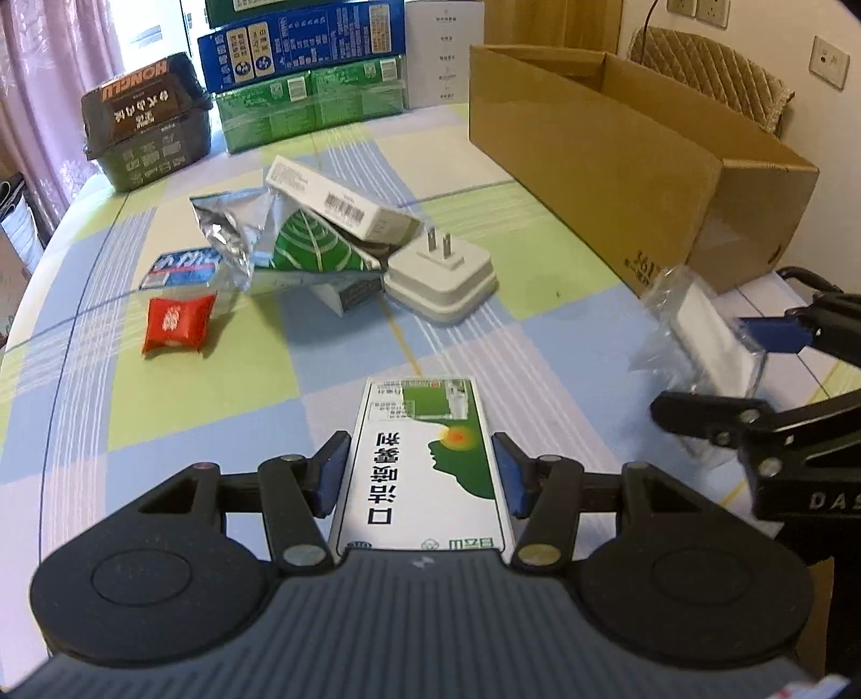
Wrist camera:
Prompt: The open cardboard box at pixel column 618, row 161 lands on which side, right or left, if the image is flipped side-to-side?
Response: left

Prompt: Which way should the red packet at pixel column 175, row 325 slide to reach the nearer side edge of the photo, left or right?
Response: left

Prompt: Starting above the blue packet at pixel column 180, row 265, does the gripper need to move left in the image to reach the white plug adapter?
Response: no

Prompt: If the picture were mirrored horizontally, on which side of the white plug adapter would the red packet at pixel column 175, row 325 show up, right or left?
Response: right

